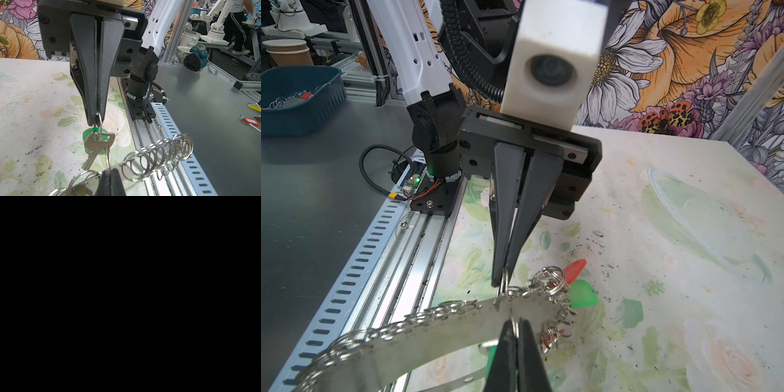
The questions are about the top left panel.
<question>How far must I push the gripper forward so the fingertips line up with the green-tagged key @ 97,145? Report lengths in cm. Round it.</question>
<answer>2 centimetres more.</answer>
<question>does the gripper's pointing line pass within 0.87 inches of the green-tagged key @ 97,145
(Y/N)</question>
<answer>Y</answer>
